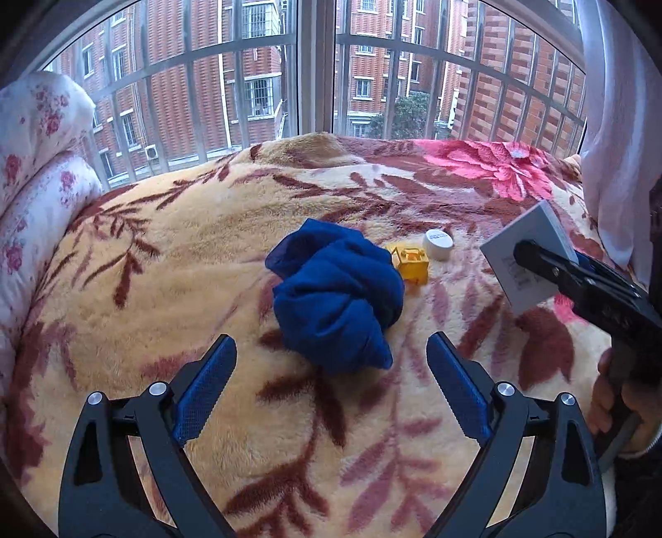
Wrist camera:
Do you see a small yellow plastic box anywhere? Reply YES or NO. -> YES.
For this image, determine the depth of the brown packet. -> This image doesn't seem to have a brown packet in it.
Which lies at a shorter distance from the camera: the spot at pixel (454, 177) or the spot at pixel (236, 133)? -> The spot at pixel (454, 177).
For this image, is the spot at pixel (452, 329) less than 0.24 m away from the camera? Reply YES or NO. -> YES.
Given the plush flowered blanket near (207, 257) and the spot at pixel (375, 446), return the one closer to the camera. -> The spot at pixel (375, 446).
Is a white round cap visible? Reply YES or NO. -> YES.
